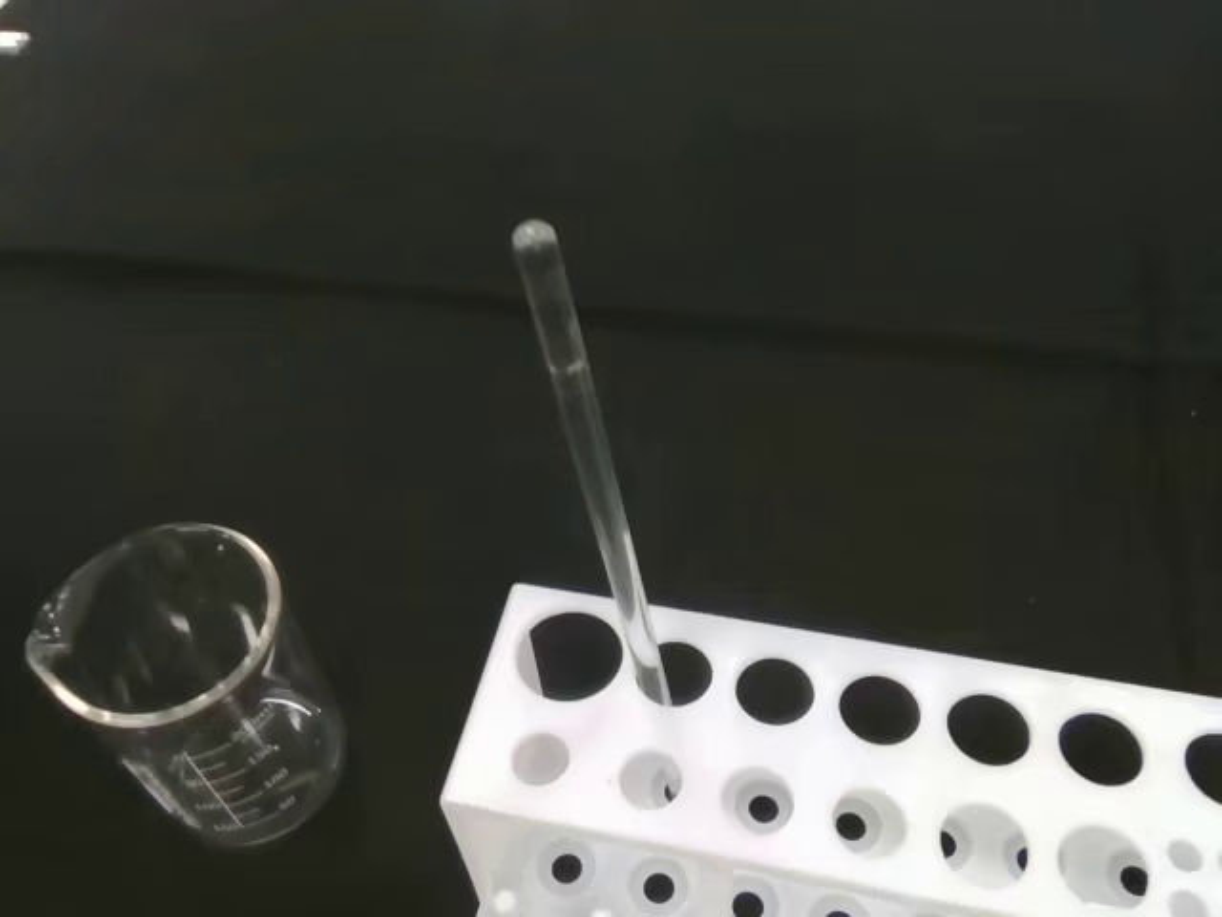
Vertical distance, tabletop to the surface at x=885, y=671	0.088 m
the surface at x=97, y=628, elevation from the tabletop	0.075 m
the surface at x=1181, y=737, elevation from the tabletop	0.088 m
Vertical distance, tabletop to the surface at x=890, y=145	0.000 m
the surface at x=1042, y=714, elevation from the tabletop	0.088 m
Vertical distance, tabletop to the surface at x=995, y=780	0.087 m
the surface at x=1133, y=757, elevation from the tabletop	0.082 m
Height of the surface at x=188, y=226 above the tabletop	0.000 m
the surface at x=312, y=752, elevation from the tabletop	0.027 m
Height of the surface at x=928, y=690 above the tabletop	0.087 m
